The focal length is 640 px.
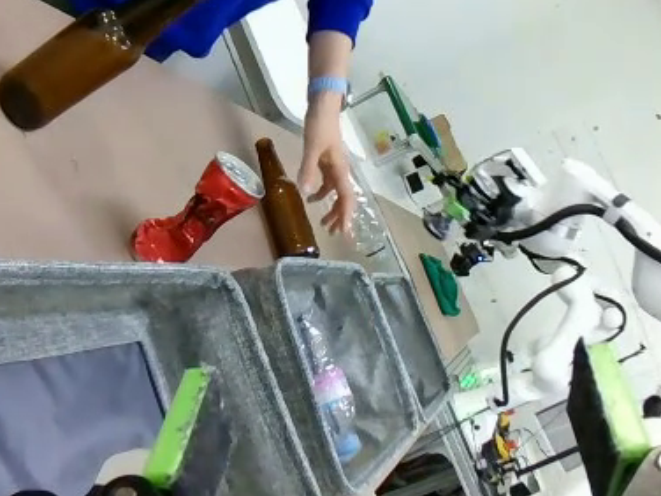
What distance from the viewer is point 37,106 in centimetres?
44.0

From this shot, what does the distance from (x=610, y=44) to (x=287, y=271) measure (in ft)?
11.036

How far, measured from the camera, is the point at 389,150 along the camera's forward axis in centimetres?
282.1

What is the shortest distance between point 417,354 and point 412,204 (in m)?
1.794

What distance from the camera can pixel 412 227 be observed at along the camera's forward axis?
2.595 m

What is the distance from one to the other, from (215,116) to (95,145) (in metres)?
0.321

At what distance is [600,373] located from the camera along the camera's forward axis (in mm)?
126

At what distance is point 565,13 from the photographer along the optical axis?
3388 mm

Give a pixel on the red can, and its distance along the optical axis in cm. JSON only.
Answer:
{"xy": [194, 218], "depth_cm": 51.0}

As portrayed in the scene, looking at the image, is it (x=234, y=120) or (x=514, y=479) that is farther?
(x=514, y=479)

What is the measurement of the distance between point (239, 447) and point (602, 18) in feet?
11.829

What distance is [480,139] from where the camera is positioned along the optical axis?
351.3 cm

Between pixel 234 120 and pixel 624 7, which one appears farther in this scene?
pixel 624 7

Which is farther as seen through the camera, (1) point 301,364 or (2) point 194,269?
(1) point 301,364

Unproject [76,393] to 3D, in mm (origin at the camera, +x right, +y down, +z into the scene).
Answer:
(-165, 98, 390)

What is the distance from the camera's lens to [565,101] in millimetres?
3367

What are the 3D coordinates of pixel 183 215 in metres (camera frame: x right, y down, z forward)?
(-0.120, -0.026, 0.513)

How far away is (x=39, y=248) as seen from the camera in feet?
1.392
